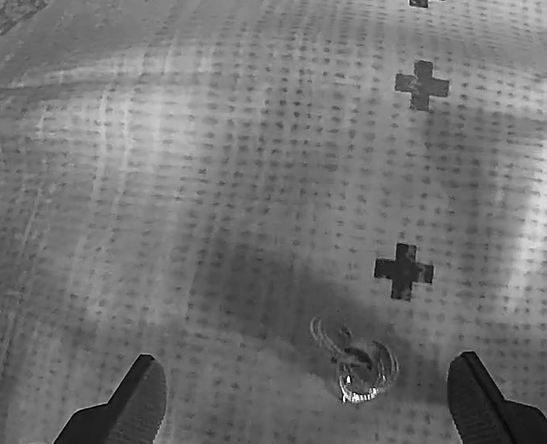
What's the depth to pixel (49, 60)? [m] 0.167 meters.
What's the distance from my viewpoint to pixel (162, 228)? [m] 0.141 meters.
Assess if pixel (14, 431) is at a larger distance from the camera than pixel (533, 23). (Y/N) N.
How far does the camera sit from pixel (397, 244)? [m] 0.129 meters.
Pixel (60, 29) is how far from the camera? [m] 0.177 meters.
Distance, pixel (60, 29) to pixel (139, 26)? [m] 0.043 meters.
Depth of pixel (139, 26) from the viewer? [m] 0.164 meters.
